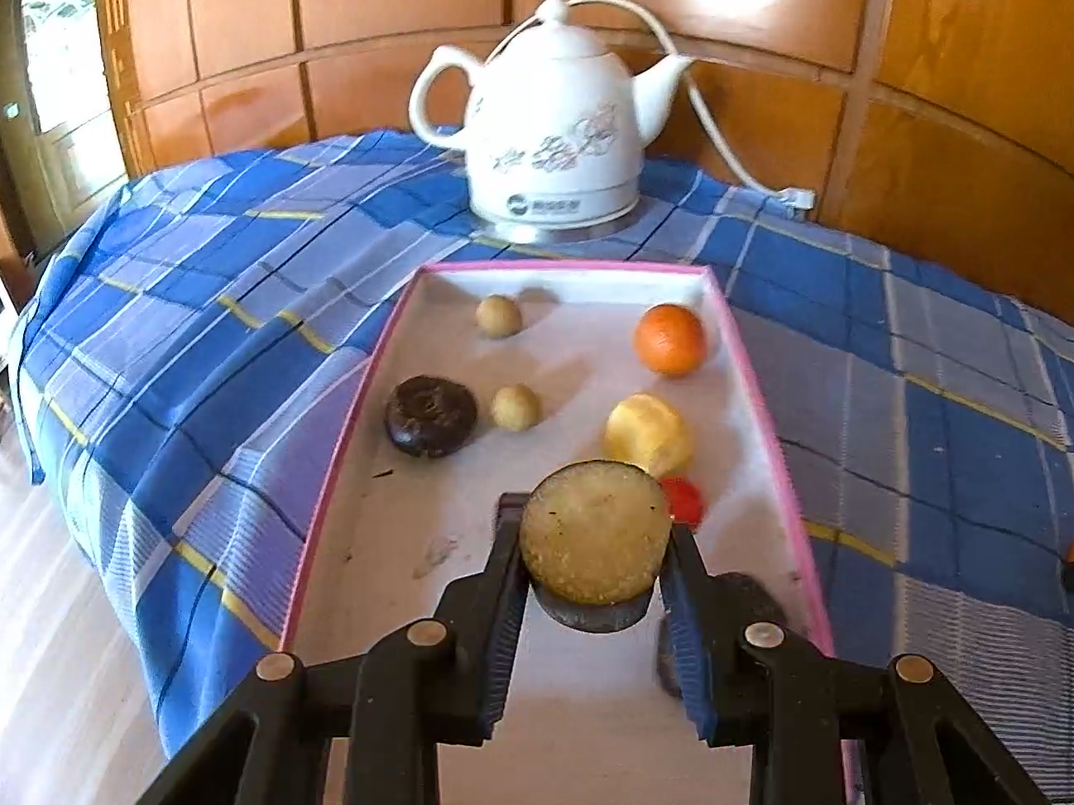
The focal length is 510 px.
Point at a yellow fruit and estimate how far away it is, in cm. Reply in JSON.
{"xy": [648, 437], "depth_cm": 22.0}
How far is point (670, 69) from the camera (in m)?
0.338
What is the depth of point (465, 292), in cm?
32.0
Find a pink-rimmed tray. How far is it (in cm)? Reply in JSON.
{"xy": [593, 761], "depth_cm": 14.5}
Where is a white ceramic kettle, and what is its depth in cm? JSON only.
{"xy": [556, 130], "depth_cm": 33.2}
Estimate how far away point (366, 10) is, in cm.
48.3
